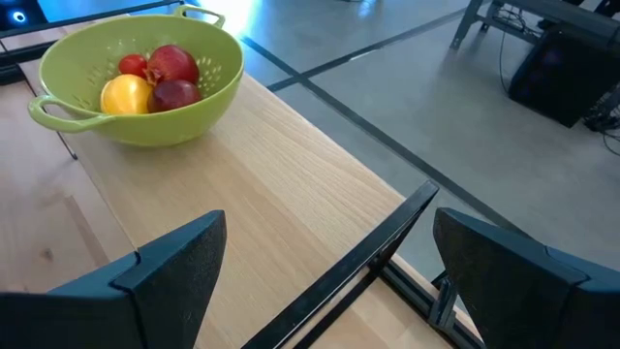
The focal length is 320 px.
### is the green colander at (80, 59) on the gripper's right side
no

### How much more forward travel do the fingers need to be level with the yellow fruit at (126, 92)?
17.3 cm

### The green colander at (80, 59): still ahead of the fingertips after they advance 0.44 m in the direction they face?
no

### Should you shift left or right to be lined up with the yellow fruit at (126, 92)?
left

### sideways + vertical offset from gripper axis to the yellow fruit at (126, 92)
16.3 cm to the left, 2.7 cm up

